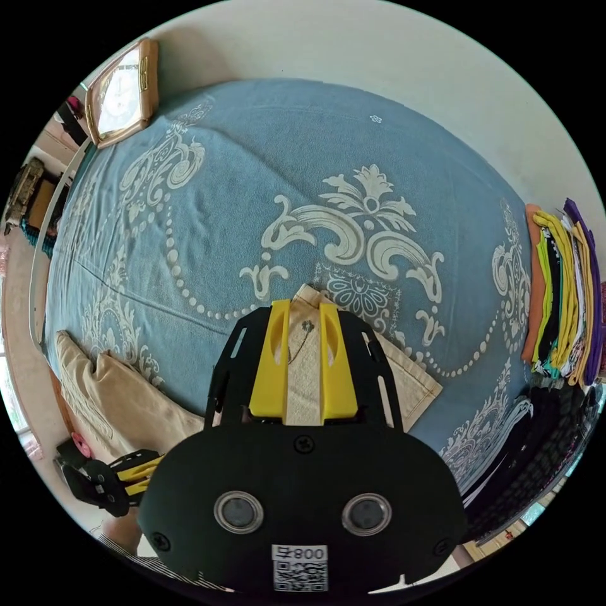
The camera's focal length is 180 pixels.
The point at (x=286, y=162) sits 8.5 inches from the camera.
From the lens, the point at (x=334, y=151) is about 8.5 inches away.
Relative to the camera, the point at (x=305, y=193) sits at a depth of 8.6 inches.
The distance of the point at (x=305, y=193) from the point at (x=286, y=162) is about 2.6 inches.
